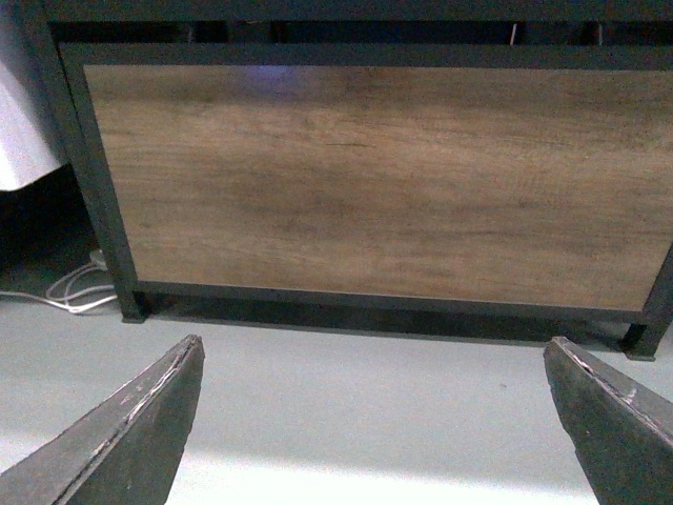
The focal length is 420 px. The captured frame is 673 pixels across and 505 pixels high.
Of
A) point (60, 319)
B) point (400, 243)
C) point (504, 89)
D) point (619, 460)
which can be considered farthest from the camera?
point (60, 319)

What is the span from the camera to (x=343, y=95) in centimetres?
58.2

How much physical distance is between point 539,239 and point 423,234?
0.186 metres

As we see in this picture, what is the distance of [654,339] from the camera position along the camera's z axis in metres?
0.734

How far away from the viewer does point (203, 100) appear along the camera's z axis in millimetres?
604

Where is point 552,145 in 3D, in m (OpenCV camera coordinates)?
(0.306, -0.158, 0.590)

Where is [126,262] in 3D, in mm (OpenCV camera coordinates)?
(-392, 9, 776)

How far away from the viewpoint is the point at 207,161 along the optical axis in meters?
0.651

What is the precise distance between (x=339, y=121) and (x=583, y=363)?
56.0cm

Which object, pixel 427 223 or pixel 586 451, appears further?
pixel 427 223

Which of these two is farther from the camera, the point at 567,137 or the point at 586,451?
the point at 567,137

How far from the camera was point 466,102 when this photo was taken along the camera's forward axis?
22.47 inches

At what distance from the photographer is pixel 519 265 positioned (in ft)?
2.283

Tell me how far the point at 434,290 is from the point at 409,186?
0.205m

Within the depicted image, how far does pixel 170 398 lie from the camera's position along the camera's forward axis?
0.270 feet

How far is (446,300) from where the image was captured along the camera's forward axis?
2.452 feet

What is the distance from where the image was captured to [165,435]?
3.20 inches

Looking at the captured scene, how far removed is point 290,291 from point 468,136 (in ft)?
1.325

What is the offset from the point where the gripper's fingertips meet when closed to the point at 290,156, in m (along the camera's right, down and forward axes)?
(-0.078, -0.176, 0.534)

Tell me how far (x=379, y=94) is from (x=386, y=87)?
1.3 centimetres

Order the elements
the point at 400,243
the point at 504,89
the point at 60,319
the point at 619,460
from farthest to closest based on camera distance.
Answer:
the point at 60,319
the point at 400,243
the point at 504,89
the point at 619,460

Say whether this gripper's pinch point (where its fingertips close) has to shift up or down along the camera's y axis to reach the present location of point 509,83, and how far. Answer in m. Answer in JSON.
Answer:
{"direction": "up", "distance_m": 0.254}

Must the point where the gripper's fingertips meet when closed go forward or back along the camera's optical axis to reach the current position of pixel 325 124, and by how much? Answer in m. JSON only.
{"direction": "forward", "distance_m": 0.504}

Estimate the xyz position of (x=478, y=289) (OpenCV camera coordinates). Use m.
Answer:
(0.248, 0.057, 0.730)

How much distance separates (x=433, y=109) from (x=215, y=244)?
0.423 meters

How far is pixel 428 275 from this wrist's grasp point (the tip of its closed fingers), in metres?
0.642
